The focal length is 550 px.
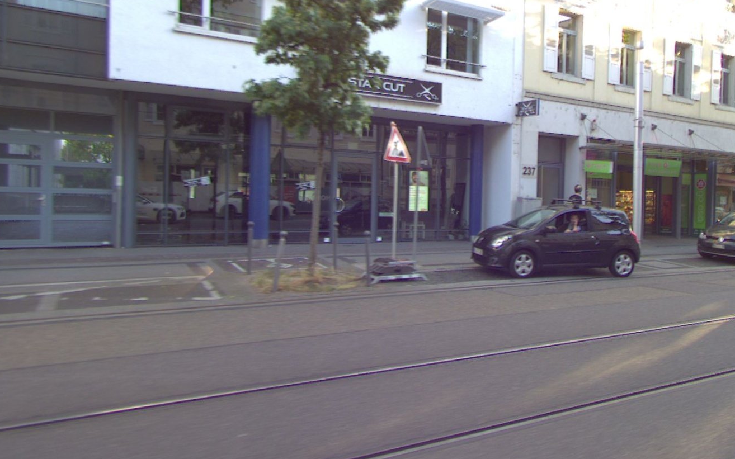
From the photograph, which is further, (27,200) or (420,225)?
(420,225)

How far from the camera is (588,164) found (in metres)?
17.2

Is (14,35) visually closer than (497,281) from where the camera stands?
No

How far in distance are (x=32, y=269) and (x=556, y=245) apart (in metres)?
9.73

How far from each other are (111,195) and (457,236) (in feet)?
31.1

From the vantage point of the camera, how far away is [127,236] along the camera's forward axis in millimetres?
13685

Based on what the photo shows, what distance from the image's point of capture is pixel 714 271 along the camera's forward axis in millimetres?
11184

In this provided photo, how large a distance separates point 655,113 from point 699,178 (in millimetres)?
4174

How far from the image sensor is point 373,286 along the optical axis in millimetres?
9341

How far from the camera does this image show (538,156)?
17.7 m

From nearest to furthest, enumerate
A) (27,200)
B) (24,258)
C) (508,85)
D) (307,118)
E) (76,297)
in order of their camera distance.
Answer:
(76,297) < (307,118) < (24,258) < (27,200) < (508,85)

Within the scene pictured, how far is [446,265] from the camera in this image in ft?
38.8

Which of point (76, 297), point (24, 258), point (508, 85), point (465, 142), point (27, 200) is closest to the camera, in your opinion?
point (76, 297)

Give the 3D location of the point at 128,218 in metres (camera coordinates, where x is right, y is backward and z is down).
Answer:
(-5.54, -13.61, -0.27)

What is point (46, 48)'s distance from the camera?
38.9 feet

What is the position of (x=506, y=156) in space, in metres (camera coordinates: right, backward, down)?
(4.29, -16.53, -2.15)

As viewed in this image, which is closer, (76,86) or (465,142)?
(76,86)

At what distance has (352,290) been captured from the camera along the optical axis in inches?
356

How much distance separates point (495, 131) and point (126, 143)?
408 inches

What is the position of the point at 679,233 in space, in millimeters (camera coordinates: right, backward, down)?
(12299, -20498, 175)

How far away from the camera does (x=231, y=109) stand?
47.0ft

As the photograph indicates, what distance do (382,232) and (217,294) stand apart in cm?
1015

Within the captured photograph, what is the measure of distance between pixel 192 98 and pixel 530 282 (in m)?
9.30
